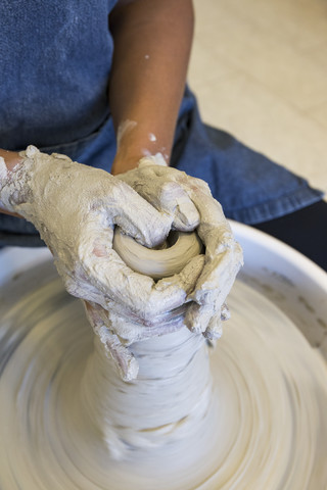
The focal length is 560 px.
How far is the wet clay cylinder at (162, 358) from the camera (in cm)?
92.0
